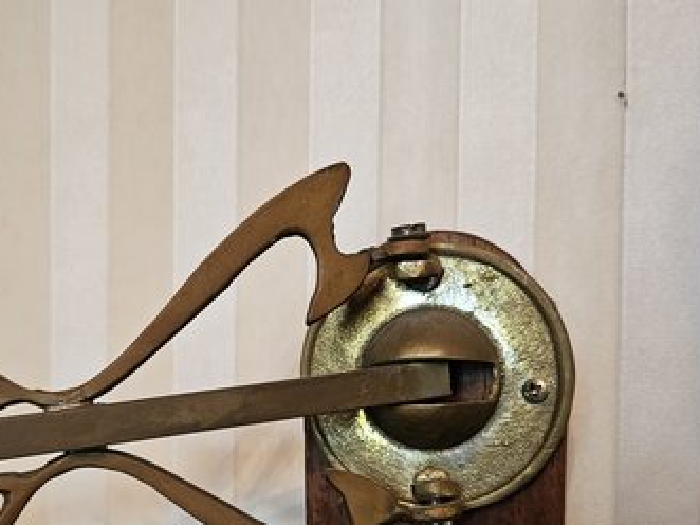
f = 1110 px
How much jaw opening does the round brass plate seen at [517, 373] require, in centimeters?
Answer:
Close to 7.0cm.
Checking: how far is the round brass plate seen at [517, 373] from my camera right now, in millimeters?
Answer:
288mm, roughly.
